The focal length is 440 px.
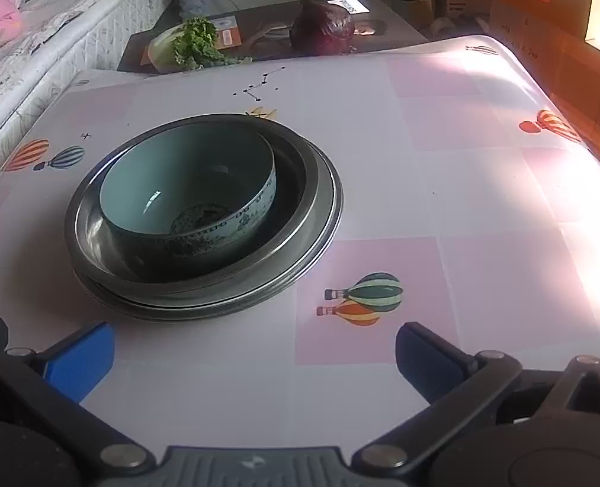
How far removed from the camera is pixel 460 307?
0.266 metres

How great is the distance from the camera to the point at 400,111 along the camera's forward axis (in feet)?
1.389

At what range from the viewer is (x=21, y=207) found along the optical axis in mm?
373

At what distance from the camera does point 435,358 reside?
107 mm

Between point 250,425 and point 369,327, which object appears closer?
point 250,425

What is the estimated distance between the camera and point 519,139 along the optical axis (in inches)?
14.82

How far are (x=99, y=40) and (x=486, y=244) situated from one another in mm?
986

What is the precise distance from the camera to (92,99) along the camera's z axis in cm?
52.0

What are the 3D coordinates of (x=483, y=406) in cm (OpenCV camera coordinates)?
(3.3, 2.9, 7.1)

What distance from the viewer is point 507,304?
0.263 meters

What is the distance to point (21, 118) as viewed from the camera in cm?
60.8

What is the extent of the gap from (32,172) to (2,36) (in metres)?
0.528

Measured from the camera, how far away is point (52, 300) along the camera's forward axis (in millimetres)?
292

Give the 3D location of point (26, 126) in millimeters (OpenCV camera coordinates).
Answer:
(-457, -196, 628)

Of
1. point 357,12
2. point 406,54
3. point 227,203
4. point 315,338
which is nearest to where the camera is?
point 315,338

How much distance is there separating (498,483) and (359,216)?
284 mm

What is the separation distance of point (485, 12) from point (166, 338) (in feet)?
5.274

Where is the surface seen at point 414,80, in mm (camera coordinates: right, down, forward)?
(133, -182, 468)

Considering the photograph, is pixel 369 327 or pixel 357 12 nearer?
pixel 369 327

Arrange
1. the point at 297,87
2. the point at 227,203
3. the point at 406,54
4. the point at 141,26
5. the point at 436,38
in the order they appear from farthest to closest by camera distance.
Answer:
the point at 436,38 > the point at 141,26 > the point at 406,54 > the point at 297,87 > the point at 227,203

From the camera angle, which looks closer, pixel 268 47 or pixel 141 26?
pixel 268 47

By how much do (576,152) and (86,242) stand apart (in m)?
0.428

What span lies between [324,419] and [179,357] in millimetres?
96
